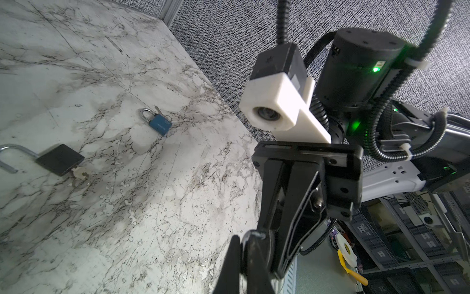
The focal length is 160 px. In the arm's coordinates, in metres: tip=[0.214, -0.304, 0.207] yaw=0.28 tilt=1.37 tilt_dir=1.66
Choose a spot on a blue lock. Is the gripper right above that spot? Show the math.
Blue lock: pixel (160, 123)
Spot straight below the gripper: (240, 246)
Error right in the image ≈ -0.059 m
Error up in the image ≈ 0.258 m
Image right, in the arm's axes = (cos(yaw), sin(yaw)) = (cos(0.28), sin(0.28)) = (0.961, 0.276)
Image up, in the arm's axes = (-sin(yaw), cos(yaw)) = (-0.276, 0.961)
Move = error right · image right + error up · image up = -0.059 · (0.961, 0.276) + 0.258 · (-0.276, 0.961) = (-0.128, 0.232) m
Target = tip + move = (0.214, -0.304) + (-0.128, 0.232) = (0.086, -0.072) m
Length of the move = √((-0.128)² + 0.232²) = 0.265 m
Lined up (within 0.02 m)? 0.265 ≥ 0.02, so no
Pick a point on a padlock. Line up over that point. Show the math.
Padlock: pixel (59, 159)
Spot straight below the gripper: (240, 246)
Error right in the image ≈ -0.133 m
Error up in the image ≈ 0.111 m
Image right, in the arm's axes = (cos(yaw), sin(yaw)) = (cos(0.28), sin(0.28)) = (0.961, 0.276)
Image up, in the arm's axes = (-sin(yaw), cos(yaw)) = (-0.276, 0.961)
Move = error right · image right + error up · image up = -0.133 · (0.961, 0.276) + 0.111 · (-0.276, 0.961) = (-0.158, 0.070) m
Target = tip + move = (0.214, -0.304) + (-0.158, 0.070) = (0.056, -0.234) m
Length of the move = √((-0.158)² + 0.070²) = 0.173 m
Lined up before moving (within 0.02 m)? 0.173 ≥ 0.02, so no
